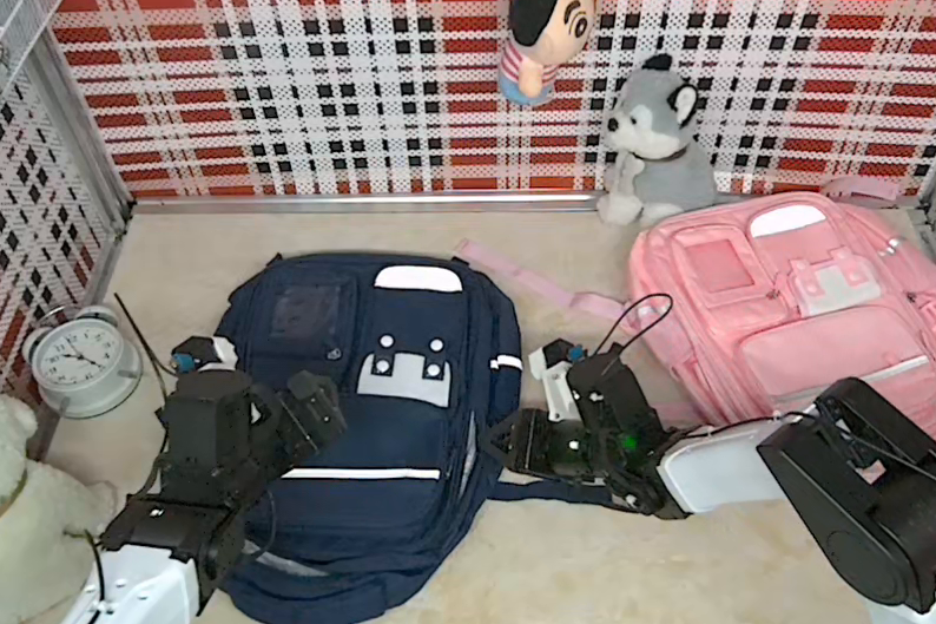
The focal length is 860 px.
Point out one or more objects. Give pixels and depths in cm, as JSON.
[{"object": "cartoon boy doll", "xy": [553, 2], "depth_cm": 91.9}, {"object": "white alarm clock", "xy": [86, 362], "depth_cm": 101.9}, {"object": "grey white husky plush", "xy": [656, 172], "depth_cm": 112.8}]
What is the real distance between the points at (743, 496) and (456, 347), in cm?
44.1
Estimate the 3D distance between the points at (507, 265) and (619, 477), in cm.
42.6
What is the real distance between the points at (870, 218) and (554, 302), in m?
0.440
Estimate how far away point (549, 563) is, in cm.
90.4
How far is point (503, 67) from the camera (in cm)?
101.9
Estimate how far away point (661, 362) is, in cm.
101.3
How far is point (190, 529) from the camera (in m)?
0.602
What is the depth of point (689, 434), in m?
0.767
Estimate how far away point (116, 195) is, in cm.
123.4
